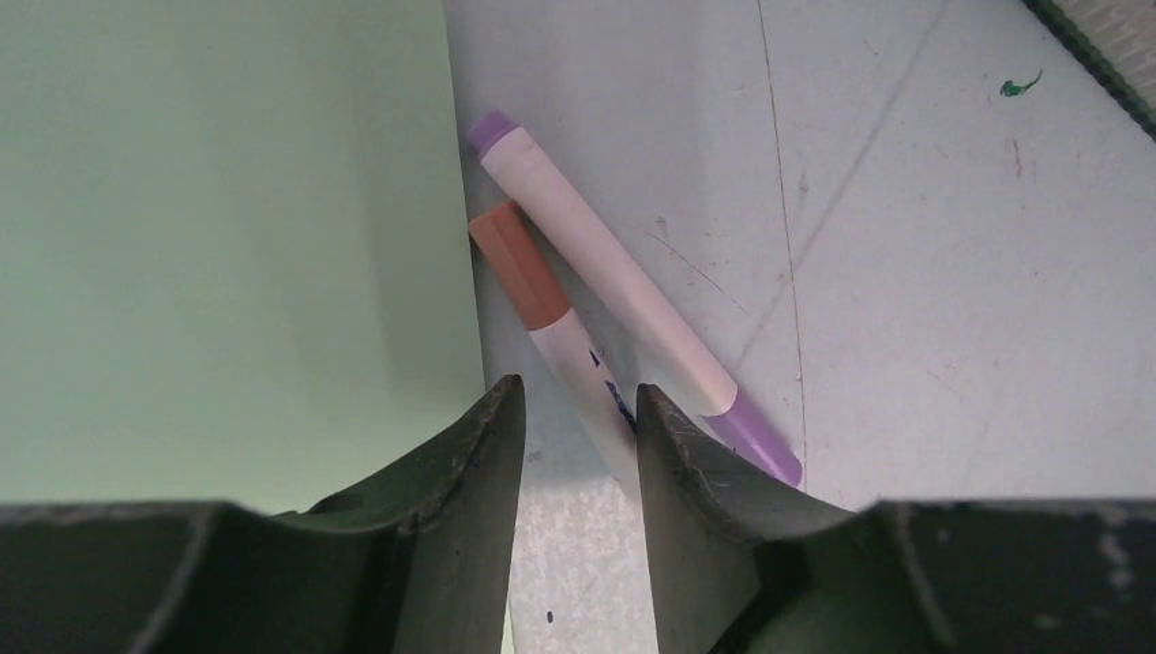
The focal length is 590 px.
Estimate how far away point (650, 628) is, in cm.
16.9
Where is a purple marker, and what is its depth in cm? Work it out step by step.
Pixel: (515, 162)
Edge pixels: (619, 319), (656, 287)
Size in the image = sqrt((656 - 619)**2 + (319 - 287)**2) = 49 px
Real size ~ 1.2 cm
Distance = focal length * real size / size in the image = 590 * 1.2 / 49 = 14.4 cm
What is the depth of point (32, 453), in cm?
14.2
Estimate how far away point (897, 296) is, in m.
0.16
